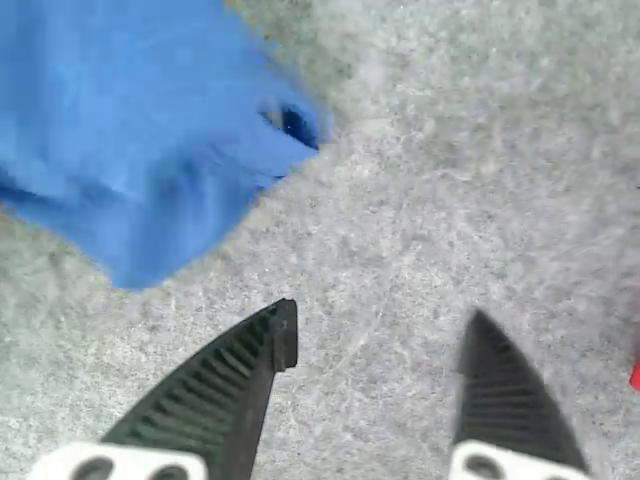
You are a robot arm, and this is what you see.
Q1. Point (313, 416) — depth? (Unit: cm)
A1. It's about 22.2 centimetres away.

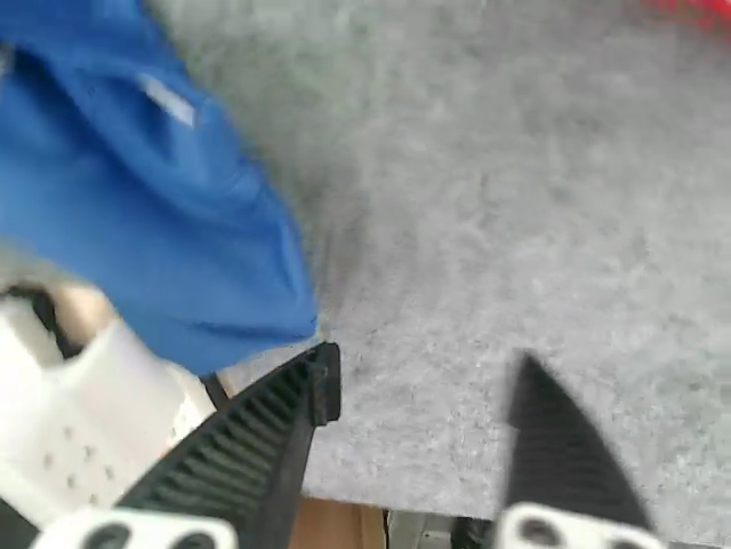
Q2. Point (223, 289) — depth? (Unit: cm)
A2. It's about 19.7 centimetres away.

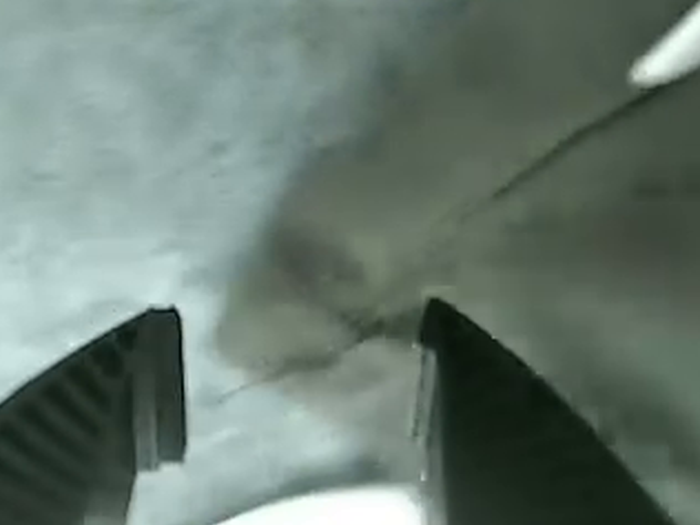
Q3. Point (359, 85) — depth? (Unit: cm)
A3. It's about 12.5 centimetres away.

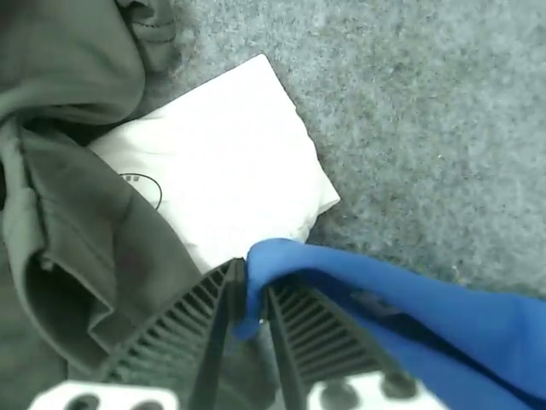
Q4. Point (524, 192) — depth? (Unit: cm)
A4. It's about 16.2 centimetres away.

